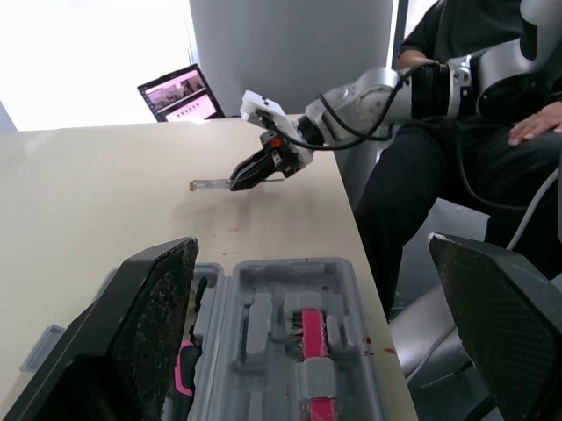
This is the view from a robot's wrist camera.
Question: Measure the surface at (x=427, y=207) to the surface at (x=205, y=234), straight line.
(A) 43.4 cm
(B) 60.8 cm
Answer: B

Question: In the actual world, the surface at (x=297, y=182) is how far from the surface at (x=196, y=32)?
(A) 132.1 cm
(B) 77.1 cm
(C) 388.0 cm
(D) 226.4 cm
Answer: B

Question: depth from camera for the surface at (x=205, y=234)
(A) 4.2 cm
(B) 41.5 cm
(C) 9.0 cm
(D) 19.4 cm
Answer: B

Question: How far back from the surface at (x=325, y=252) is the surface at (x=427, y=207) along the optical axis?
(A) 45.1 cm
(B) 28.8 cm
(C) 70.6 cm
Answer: A

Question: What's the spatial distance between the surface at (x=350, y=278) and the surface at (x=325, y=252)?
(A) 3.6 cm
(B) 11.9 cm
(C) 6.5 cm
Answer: C

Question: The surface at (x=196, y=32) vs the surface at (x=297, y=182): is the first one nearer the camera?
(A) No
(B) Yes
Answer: A

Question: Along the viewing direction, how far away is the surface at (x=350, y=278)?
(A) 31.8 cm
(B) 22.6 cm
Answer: A

